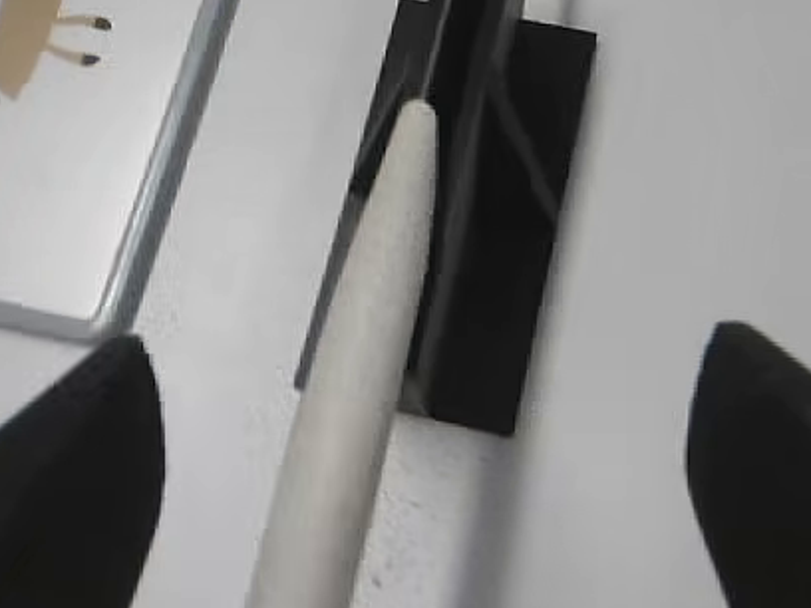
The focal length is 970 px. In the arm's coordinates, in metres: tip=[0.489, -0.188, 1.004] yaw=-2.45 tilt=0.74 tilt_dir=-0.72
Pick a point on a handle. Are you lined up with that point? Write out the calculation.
Handle: at (346, 459)
Where the gripper would land if it went straight down: (515, 473)
Error right in the picture ≈ -0.028 m
Error up in the picture ≈ -0.002 m
Picture right, in the arm's axes = (cos(yaw), sin(yaw)) = (cos(-2.45), sin(-2.45)) = (-0.770, -0.638)
Picture up, in the arm's axes = (-sin(yaw), cos(yaw)) = (0.638, -0.770)
Move = error right × picture right + error up × picture up = -0.028 × (-0.770, -0.638) + (-0.002) × (0.638, -0.770) = (0.020, 0.019) m
New position = tip + move = (0.489, -0.188) + (0.020, 0.019) = (0.509, -0.169) m
Distance to move = √(0.020² + 0.019²) = 0.028 m
Lined up (within 0.02 m)? 0.028 ≥ 0.02, so no
